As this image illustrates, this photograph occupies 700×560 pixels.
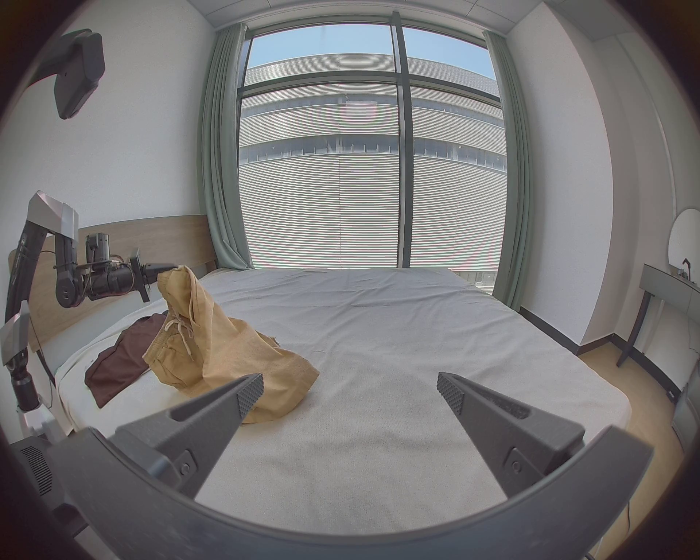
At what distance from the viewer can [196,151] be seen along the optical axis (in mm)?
1133

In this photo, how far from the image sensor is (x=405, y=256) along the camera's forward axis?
1.469m

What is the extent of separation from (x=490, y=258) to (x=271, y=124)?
2228 millimetres

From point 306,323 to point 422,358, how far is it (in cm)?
41.6

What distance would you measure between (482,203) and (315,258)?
4.947 feet

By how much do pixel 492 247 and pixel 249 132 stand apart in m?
2.336

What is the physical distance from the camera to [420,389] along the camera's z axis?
38.0cm

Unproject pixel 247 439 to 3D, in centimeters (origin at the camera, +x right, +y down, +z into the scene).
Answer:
(-19.5, 30.1, 26.4)

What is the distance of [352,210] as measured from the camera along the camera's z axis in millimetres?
1476

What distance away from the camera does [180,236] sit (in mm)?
1046

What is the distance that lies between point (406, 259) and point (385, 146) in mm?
944

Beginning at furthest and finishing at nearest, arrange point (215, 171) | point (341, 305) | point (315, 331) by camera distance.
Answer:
1. point (215, 171)
2. point (341, 305)
3. point (315, 331)

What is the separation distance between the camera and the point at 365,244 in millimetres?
1563

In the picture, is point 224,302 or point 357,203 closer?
point 224,302

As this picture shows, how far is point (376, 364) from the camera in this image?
47.3cm

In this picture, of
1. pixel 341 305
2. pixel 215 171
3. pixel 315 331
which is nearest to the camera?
pixel 315 331

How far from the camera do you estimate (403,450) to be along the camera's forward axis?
9.92 inches

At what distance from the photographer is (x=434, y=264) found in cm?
150.5

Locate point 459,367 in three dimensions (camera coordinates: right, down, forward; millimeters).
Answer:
(290, 231, 430)

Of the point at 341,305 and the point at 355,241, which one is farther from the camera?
the point at 355,241

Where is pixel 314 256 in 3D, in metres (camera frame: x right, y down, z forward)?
(-0.291, -0.202, 1.563)

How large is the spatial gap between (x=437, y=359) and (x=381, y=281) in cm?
70.2

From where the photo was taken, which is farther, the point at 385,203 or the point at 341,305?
the point at 385,203
